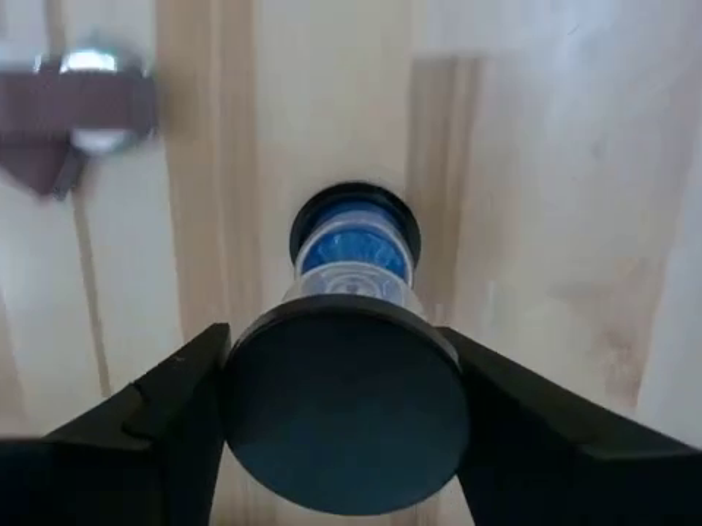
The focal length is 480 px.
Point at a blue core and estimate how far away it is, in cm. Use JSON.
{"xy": [353, 244], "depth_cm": 13.9}
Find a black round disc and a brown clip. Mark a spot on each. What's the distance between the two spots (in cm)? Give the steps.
Black round disc: pixel (347, 402), depth ~ 8.1 cm
Brown clip: pixel (38, 119), depth ~ 16.3 cm
Gap in the image plane ~ 12.1 cm
Depth gap = 16.3 - 8.1 = 8.2 cm
Distance = sqrt(gap in the image plane**2 + depth gap**2) = sqrt(12.1**2 + 8.2**2) = 14.6 cm
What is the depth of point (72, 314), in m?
0.210
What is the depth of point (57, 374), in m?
0.221
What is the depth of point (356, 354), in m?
0.079
